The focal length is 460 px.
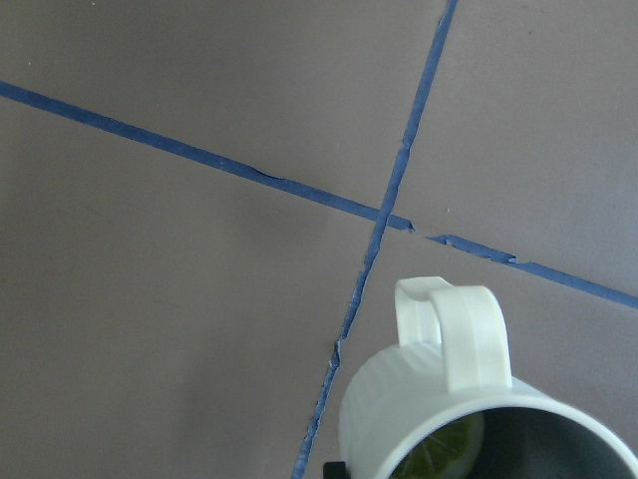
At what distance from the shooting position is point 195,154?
347mm

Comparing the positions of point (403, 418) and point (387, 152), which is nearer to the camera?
point (403, 418)

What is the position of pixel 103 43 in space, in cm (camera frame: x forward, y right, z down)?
(33.0, -15.4, -14.2)

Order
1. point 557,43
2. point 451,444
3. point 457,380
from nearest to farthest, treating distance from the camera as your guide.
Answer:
point 457,380 < point 451,444 < point 557,43

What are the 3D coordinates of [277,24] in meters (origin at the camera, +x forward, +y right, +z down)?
(0.350, -0.032, -0.164)

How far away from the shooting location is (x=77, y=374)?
13.51 inches

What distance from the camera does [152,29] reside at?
335mm

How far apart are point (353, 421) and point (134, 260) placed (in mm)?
225

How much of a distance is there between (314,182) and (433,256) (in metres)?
0.117

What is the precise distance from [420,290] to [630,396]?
0.361 metres

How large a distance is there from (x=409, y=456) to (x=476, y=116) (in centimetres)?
29.0

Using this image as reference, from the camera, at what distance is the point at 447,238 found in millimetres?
386

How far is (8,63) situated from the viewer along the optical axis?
1.051ft

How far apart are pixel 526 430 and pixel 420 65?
0.286 m

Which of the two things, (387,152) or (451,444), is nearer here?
(451,444)

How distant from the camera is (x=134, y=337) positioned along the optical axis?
0.348m

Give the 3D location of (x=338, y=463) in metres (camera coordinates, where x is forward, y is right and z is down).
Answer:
(0.176, 0.007, 0.084)

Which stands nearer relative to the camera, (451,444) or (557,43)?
(451,444)

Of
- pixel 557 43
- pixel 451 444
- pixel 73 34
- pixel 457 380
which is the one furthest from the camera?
pixel 557 43

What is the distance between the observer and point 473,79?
1.246ft

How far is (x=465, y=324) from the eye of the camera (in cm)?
14.8

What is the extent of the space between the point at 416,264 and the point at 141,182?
8.83 inches

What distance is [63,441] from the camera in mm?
345
